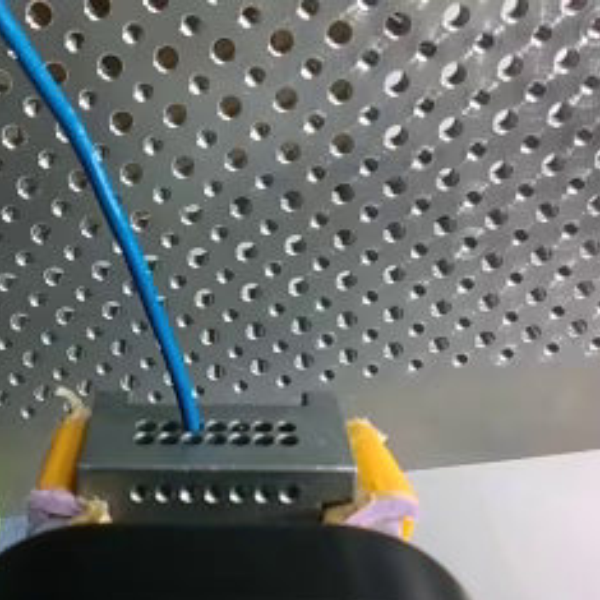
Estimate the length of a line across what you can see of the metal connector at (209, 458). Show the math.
True span: about 4.0 cm
Endpoints: (77, 458), (353, 458)
Span in pixels = 353 - 77 = 276 px
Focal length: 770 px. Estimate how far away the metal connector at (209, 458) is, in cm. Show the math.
Depth = focal length * true span / span in pixels = 770 * 4.0 / 276 = 11.2 cm
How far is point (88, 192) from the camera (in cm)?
29.7
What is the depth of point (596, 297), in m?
0.332
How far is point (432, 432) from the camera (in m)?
0.375
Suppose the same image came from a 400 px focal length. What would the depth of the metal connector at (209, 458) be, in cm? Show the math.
Depth = focal length * true span / span in pixels = 400 * 4.0 / 276 = 5.8 cm
